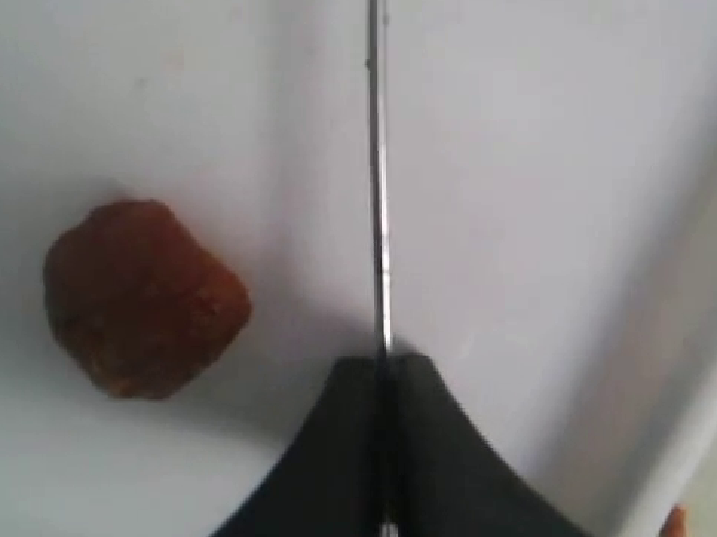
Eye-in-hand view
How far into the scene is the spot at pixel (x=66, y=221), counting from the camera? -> 117 mm
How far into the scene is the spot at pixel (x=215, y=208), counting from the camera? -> 116 mm
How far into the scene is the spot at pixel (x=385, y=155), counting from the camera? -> 112 mm
